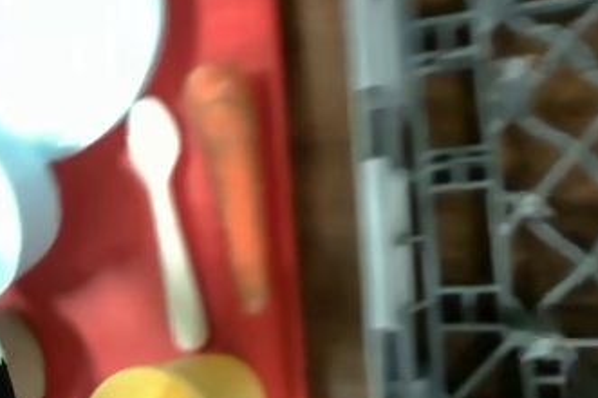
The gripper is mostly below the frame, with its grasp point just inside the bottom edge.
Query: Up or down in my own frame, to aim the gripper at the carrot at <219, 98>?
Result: Down
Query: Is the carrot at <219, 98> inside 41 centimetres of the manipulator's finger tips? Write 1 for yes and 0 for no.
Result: 1
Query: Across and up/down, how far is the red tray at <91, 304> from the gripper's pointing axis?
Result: 12.9 centimetres left / 17.1 centimetres down
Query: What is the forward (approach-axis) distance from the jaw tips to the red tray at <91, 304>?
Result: Approx. 24.4 centimetres
